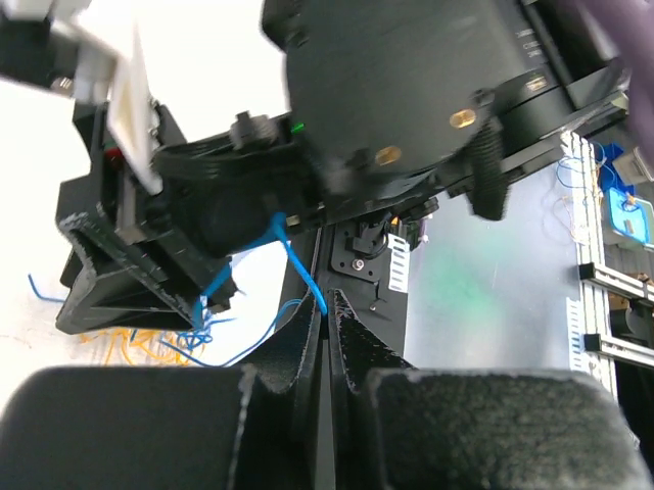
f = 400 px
3D dist the surface at (139, 319) to the surface at (300, 79):
163 mm
the surface at (300, 79) camera range:
102 mm
farther object (the surface at (310, 60) | the surface at (227, 181)):
the surface at (227, 181)
camera range gap the surface at (229, 137) over the surface at (479, 89):
63 mm
